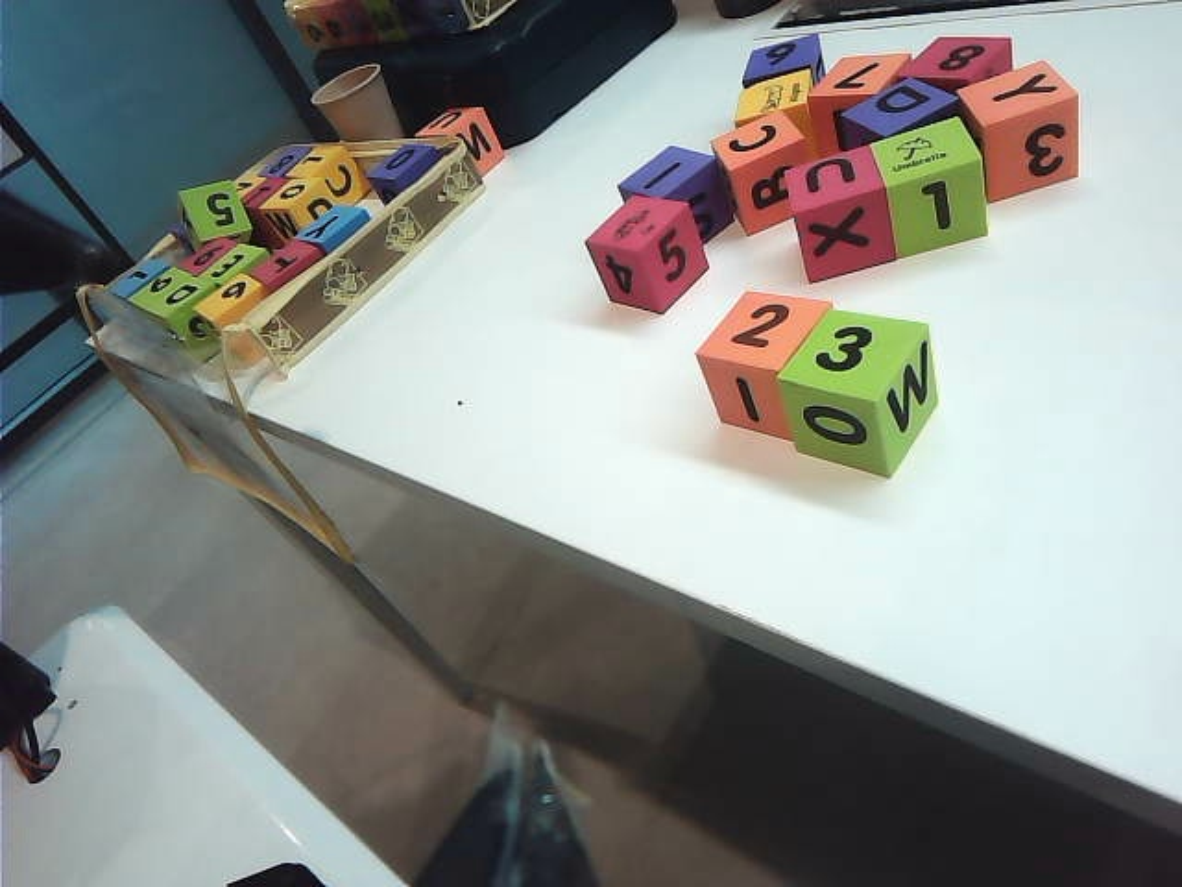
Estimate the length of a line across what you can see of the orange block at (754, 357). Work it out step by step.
Physical span ≈ 6.8 cm
Edges: (735, 423), (774, 294)
Apparent span = sqrt((774 - 735)^2 + (423 - 294)^2) = 135 px
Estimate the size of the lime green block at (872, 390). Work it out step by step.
Physical span ≈ 7.4 cm
Edges: (784, 366), (934, 408)
Apparent span = sqrt((934 - 784)^2 + (408 - 366)^2) = 156 px
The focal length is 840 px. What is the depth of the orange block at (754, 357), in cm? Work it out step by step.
Distance = focal length * physical span / apparent span = 840 * 6.8 / 135 = 42.3 cm
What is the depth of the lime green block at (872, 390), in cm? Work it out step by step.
Distance = focal length * physical span / apparent span = 840 * 7.4 / 156 = 39.8 cm
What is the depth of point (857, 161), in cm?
48.5
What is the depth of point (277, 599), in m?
1.591
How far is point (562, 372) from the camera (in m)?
0.535
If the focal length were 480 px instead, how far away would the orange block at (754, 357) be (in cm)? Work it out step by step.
Distance = focal length * physical span / apparent span = 480 * 6.8 / 135 = 24.2 cm
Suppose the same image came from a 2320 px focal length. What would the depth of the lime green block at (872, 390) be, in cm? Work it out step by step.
Distance = focal length * physical span / apparent span = 2320 * 7.4 / 156 = 110.1 cm
